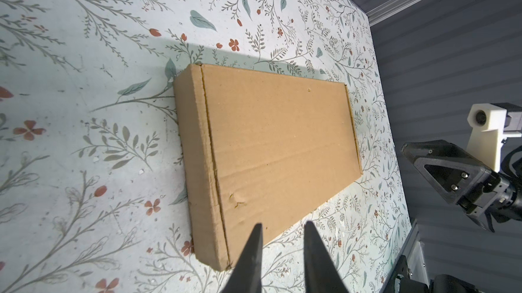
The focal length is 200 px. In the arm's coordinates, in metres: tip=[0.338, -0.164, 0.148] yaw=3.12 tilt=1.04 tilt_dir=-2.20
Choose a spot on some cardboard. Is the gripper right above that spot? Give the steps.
Cardboard: at (266, 128)
Where the gripper would land: (180, 214)
Gap right in the image ~ 0.057 m
Gap up in the image ~ 0.078 m
Image right, in the arm's axes = (cos(yaw), sin(yaw)) = (cos(3.12), sin(3.12)) = (-1.000, 0.022)
Image up, in the arm's axes = (-sin(yaw), cos(yaw)) = (-0.022, -1.000)
Move = gap right * image right + gap up * image up = 0.057 * (-1.000, 0.022) + 0.078 * (-0.022, -1.000) = (-0.059, -0.077) m
New position = tip + move = (0.338, -0.164) + (-0.059, -0.077) = (0.279, -0.241) m
Distance to move = sqrt((-0.059)**2 + (-0.077)**2) = 0.097 m
Lined up (within 0.02 m)? 0.097 >= 0.02, so no
